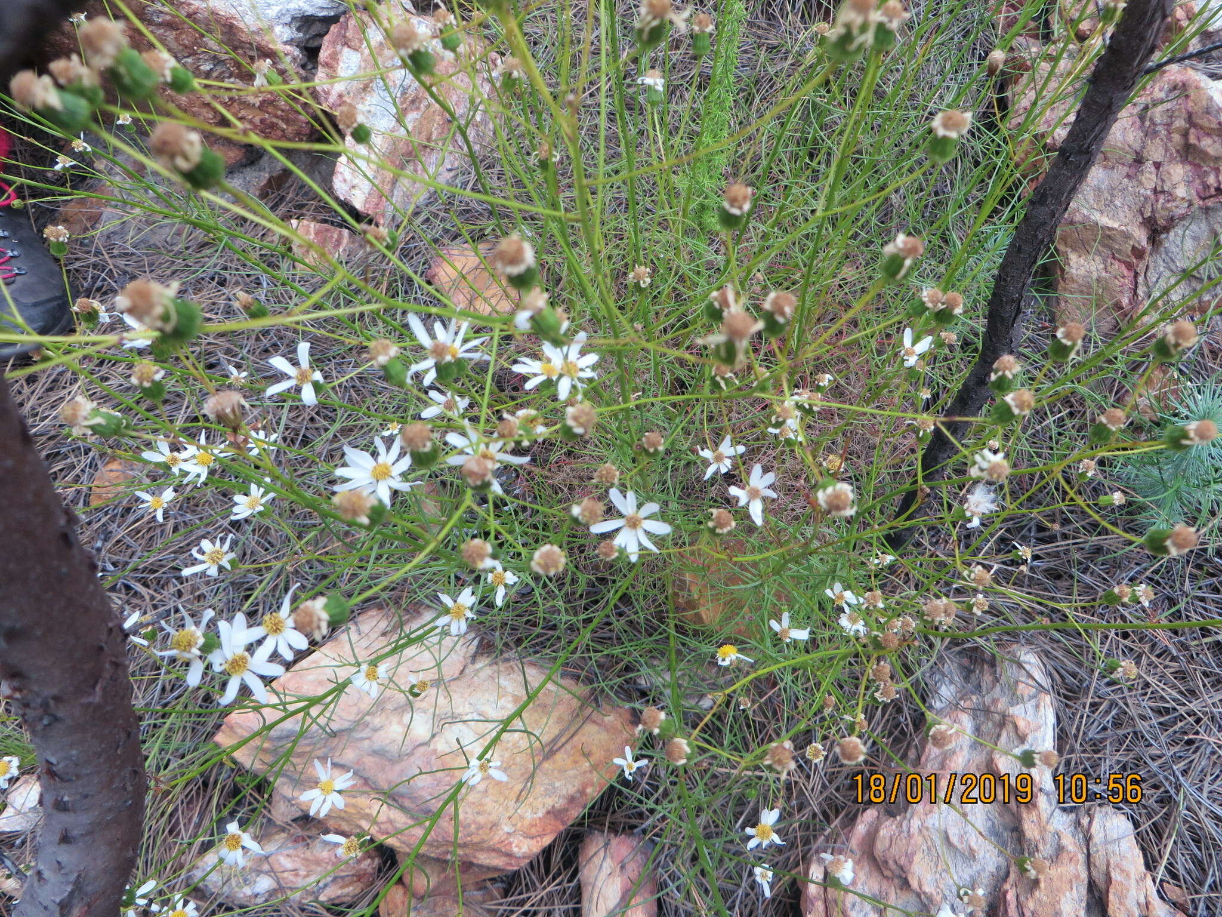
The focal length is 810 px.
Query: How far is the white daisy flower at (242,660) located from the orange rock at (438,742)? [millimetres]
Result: Looks like 131 millimetres.
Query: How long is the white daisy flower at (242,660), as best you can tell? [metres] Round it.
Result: 0.04 metres end to end.
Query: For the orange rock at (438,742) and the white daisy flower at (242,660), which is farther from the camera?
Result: The orange rock is further.
